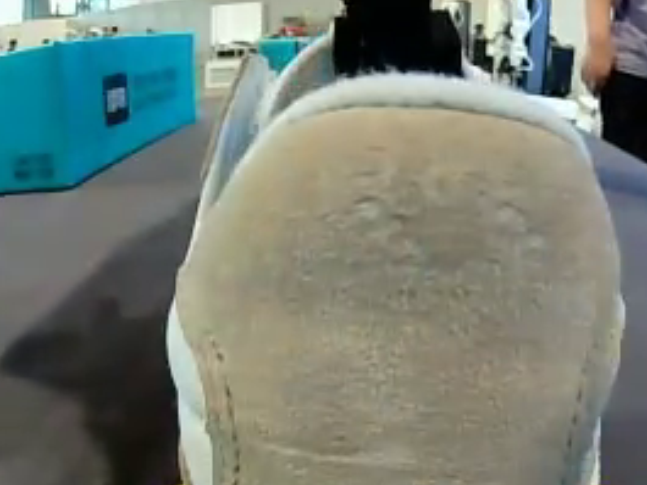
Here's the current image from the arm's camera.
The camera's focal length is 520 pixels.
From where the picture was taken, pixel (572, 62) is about 3717 millimetres away.
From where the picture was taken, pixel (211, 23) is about 5891 millimetres away.
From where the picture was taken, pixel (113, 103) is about 516 millimetres away.
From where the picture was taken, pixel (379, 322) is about 62 millimetres away.
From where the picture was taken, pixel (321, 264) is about 63 millimetres away.
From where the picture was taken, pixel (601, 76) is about 1146 millimetres away.
